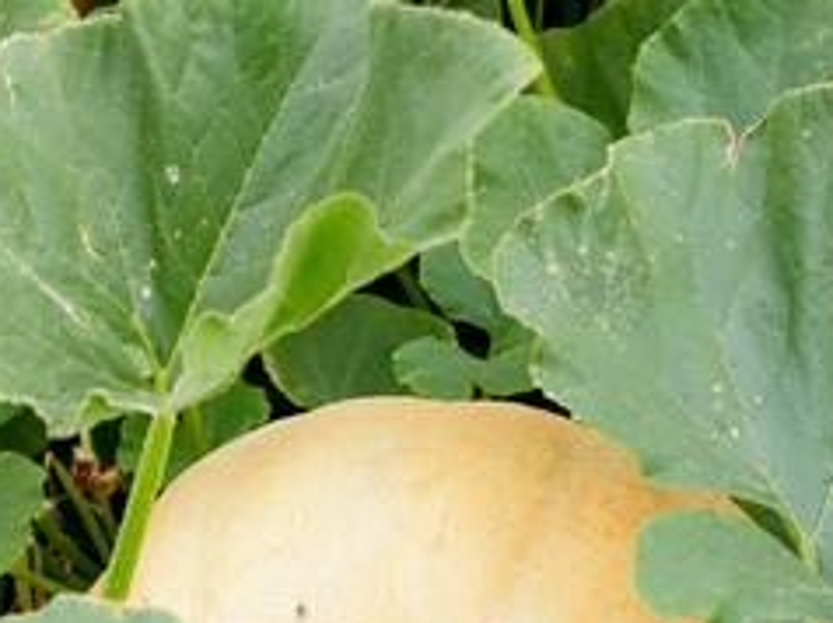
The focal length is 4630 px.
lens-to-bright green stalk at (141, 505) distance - 7.6 feet
